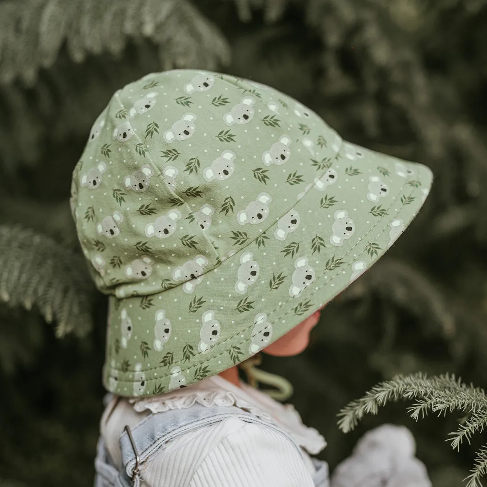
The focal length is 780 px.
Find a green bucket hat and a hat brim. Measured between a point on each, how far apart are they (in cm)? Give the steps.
Green bucket hat: pixel (224, 220), depth ~ 54.2 cm
Hat brim: pixel (276, 285), depth ~ 53.5 cm
Difference across the image ~ 5.7 cm
Depth difference = 54.2 - 53.5 = 0.7 cm
Straight-line distance = sqrt(difference across the image**2 + depth difference**2) = sqrt(5.7**2 + 0.7**2) = 5.7 cm
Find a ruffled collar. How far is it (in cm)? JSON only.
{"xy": [241, 400], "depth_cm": 56.3}
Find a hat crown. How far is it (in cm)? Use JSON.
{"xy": [192, 176], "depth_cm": 53.7}
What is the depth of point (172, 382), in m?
0.536
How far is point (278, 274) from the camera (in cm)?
53.7
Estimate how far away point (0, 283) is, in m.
0.622
